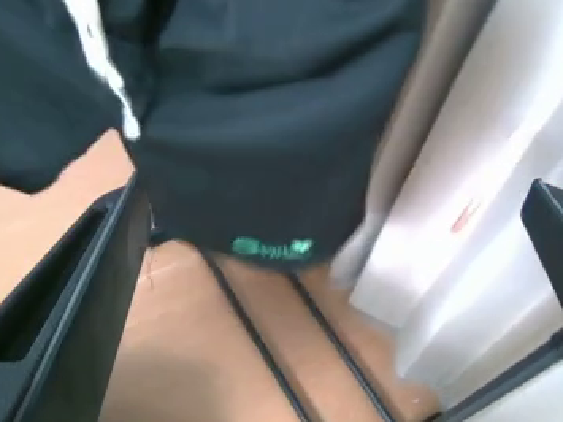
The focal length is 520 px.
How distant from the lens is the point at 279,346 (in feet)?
4.11

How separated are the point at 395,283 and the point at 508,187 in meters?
0.49

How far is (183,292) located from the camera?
131.3 cm

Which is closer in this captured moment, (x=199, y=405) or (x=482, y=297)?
(x=482, y=297)

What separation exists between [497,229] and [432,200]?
148mm

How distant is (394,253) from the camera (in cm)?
104.7

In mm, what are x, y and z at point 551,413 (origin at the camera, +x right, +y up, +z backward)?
(477, -358, -872)

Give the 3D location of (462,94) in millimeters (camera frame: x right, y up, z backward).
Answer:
(242, 156, -678)

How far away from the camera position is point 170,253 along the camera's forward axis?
1370 mm

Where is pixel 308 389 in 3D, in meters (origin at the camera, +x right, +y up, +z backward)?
(0.064, -0.424, -1.198)

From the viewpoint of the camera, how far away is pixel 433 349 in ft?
3.62

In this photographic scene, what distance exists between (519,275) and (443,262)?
0.15m

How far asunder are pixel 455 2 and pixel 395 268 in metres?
0.61

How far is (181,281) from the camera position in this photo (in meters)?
1.33

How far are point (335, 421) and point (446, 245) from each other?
0.53 metres

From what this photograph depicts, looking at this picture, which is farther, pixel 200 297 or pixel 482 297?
pixel 200 297

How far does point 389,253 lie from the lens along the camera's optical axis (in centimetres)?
105.7

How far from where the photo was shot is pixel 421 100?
0.73 m

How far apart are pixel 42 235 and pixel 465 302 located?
1044 millimetres

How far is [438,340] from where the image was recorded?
41.94 inches
